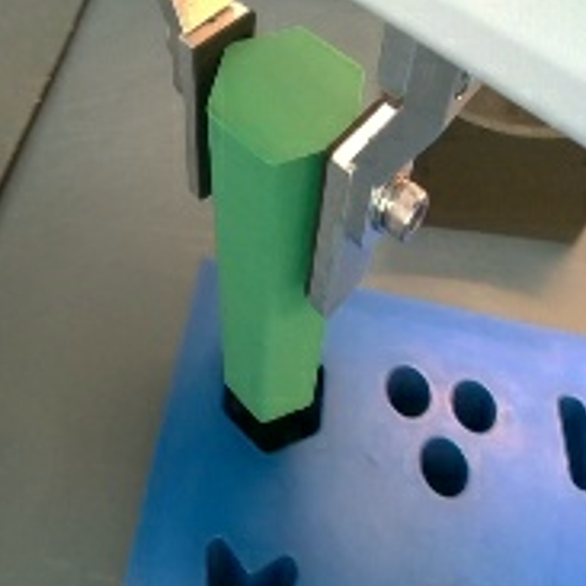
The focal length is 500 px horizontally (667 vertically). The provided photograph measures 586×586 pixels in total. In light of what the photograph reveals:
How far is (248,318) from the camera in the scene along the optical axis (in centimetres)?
16.4

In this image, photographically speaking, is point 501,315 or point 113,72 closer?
point 501,315

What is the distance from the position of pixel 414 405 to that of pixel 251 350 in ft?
0.275

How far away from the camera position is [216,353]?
207 millimetres

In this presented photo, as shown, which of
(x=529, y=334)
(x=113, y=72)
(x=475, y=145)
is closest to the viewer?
(x=529, y=334)

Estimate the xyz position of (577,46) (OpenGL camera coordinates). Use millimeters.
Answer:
(35, 23, -67)

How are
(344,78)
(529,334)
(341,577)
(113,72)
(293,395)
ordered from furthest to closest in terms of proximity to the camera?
(113,72), (529,334), (293,395), (341,577), (344,78)

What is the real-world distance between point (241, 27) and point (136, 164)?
0.672 feet

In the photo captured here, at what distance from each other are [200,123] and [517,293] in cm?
22.8

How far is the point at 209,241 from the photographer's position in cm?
30.1

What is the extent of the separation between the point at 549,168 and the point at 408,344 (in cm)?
14.1

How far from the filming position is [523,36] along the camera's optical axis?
6.9 centimetres

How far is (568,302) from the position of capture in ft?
1.009

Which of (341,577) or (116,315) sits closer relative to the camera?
(341,577)

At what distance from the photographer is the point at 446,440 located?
0.652 feet

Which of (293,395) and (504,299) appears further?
(504,299)

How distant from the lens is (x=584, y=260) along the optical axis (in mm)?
326

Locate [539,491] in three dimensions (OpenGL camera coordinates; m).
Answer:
(0.091, -0.055, -0.192)

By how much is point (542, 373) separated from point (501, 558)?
68 millimetres

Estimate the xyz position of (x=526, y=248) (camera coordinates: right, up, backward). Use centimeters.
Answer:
(14.3, 2.0, -32.6)

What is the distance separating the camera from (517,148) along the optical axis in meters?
0.291

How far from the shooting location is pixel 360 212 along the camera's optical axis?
0.124 m

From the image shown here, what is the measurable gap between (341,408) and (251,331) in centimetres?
5.3
